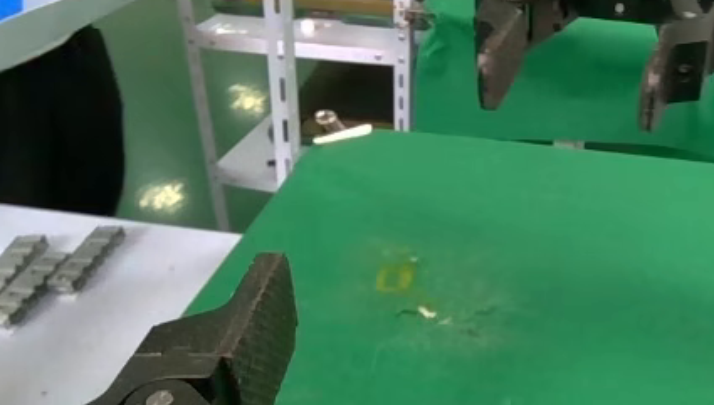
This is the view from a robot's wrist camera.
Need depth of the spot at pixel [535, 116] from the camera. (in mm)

Somewhere near 1331 millimetres.

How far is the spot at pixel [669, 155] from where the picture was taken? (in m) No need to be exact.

I'd say 1.28 metres.

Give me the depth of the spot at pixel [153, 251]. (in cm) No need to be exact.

That's 87 centimetres.

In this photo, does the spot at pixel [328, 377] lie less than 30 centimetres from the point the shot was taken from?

no

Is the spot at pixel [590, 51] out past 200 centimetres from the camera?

no

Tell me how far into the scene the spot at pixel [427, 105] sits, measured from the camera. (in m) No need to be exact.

Depth: 1.37 metres.

